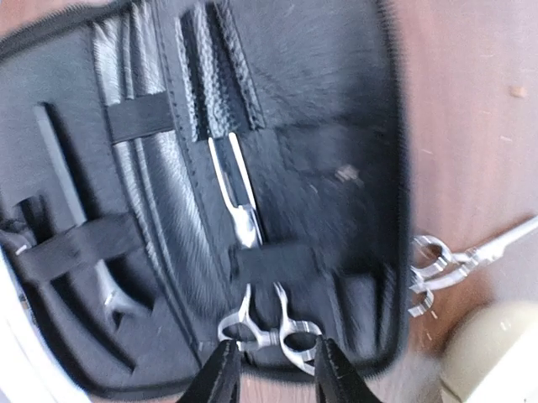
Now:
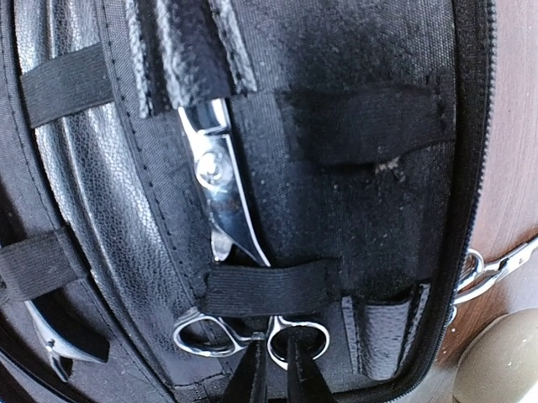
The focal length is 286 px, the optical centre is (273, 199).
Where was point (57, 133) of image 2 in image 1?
[133, 148]
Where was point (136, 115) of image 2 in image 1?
[189, 139]
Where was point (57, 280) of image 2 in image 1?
[124, 247]
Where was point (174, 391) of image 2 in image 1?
[198, 348]
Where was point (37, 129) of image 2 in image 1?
[118, 144]
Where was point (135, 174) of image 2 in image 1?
[187, 176]
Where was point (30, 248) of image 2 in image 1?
[106, 224]
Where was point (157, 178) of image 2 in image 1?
[201, 180]
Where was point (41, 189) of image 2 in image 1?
[118, 184]
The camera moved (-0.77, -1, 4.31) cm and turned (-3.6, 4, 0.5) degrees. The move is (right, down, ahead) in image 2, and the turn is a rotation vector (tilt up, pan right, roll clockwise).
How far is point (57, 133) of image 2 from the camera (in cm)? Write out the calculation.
In image 1: (133, 148)
Lens distortion: too large to triangulate
Estimated depth ≈ 6.2 cm
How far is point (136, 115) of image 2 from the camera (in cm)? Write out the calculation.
In image 1: (189, 139)
Lens distortion: too large to triangulate
Estimated depth ≈ 6.5 cm
